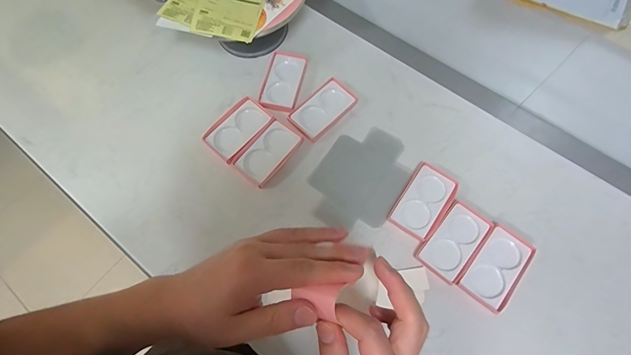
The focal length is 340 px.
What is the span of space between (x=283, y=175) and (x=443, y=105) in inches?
15.45

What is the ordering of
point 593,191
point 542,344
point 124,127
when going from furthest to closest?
point 124,127, point 593,191, point 542,344

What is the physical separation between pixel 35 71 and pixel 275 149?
63.0 centimetres

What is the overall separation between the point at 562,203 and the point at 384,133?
37.8cm

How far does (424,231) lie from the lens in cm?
65.7

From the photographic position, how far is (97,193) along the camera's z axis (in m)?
0.708

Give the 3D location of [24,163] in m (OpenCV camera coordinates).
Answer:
(-1.408, -0.067, 1.639)

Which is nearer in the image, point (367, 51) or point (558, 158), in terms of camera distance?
point (558, 158)

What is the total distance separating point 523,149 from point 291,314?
67.2cm

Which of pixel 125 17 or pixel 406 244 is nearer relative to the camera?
pixel 406 244

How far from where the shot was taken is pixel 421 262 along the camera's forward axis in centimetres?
64.0

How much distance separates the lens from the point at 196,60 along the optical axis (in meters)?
0.838

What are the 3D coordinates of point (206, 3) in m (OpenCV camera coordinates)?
(-0.221, -0.354, 0.689)

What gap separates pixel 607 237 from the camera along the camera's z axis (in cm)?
65.1

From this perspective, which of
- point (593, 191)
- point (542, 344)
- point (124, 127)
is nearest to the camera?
point (542, 344)

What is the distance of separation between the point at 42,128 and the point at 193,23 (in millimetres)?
435

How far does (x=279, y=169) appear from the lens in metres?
0.710

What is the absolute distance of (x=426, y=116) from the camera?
75.3 cm

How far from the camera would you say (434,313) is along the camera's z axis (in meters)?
0.612

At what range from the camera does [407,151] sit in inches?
28.64

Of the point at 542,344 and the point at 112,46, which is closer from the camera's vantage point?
the point at 542,344

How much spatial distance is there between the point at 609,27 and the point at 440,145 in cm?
32.2

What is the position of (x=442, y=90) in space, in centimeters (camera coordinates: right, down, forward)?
(29.0, -20.0, 77.5)
